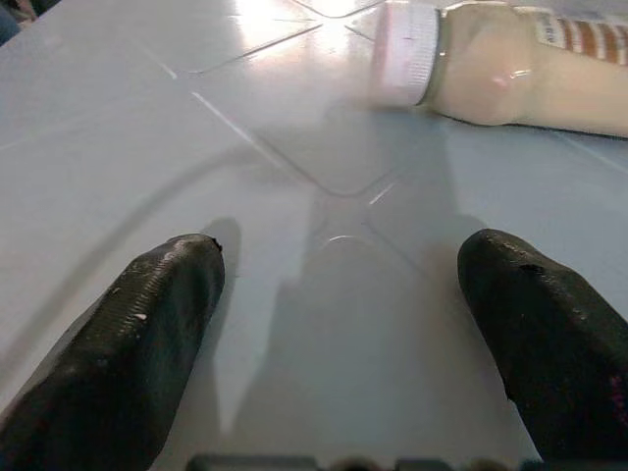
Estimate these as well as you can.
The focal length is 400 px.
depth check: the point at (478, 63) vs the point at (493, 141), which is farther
The point at (493, 141), I'd say.
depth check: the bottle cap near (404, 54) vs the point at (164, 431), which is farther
The bottle cap near (404, 54), I'd say.
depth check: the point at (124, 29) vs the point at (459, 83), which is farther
The point at (124, 29), I'd say.
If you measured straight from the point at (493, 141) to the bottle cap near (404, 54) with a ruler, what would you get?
approx 2.1 inches
